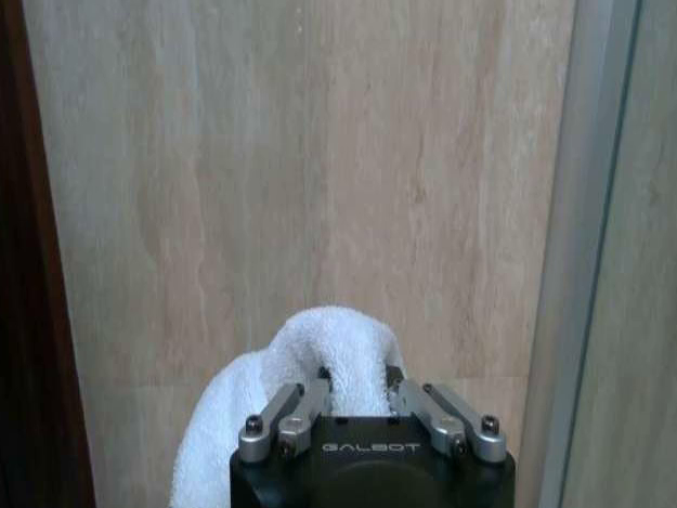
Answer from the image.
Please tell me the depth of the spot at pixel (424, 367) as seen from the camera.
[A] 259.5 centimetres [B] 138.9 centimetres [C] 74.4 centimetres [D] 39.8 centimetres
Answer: D
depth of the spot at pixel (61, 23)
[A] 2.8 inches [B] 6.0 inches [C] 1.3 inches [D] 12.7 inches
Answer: D
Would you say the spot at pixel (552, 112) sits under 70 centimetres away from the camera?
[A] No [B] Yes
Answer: B
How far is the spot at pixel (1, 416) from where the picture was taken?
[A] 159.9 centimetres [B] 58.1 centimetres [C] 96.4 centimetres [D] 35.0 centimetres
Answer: D
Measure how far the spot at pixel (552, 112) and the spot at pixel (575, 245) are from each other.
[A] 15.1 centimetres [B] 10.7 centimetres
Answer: B
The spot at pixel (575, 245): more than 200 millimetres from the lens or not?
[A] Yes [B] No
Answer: A
